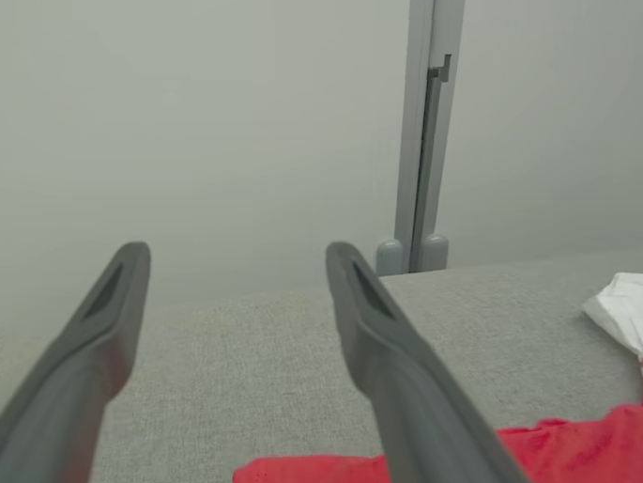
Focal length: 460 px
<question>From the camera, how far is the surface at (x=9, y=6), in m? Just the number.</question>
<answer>0.466</answer>
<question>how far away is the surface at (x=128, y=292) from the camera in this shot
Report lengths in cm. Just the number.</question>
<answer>8.1</answer>
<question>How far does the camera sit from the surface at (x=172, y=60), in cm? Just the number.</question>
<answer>53.4</answer>
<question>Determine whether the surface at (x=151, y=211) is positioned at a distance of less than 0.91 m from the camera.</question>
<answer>Yes.</answer>
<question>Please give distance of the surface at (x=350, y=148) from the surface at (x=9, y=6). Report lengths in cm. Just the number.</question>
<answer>45.4</answer>
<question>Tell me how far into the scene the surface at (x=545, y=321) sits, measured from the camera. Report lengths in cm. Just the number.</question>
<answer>35.9</answer>
